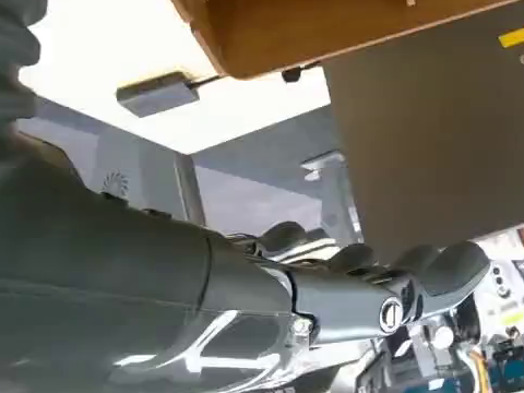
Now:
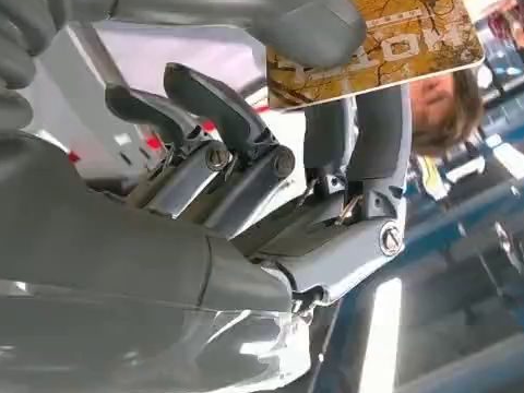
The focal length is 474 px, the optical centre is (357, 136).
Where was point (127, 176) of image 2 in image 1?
hidden
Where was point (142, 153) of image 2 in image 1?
hidden
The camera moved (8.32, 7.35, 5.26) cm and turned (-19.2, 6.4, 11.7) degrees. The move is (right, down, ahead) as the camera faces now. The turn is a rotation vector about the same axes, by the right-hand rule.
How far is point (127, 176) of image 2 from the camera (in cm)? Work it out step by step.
Match in image 1: hidden, so can't triangulate
Estimated depth ~ 136.6 cm
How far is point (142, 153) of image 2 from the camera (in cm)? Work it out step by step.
Match in image 1: hidden, so can't triangulate
Estimated depth ~ 147.8 cm
